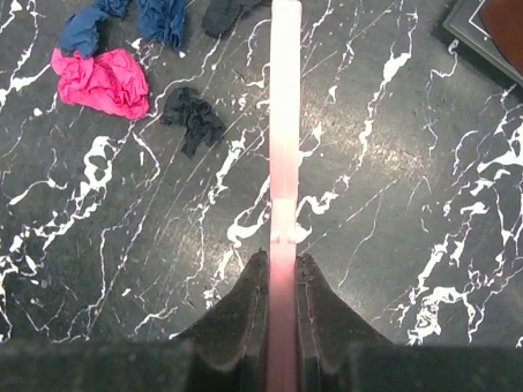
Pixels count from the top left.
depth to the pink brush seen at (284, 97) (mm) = 125
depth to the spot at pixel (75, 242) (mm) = 387
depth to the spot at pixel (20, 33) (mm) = 370
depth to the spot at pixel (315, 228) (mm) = 376
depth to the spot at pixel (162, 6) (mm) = 348
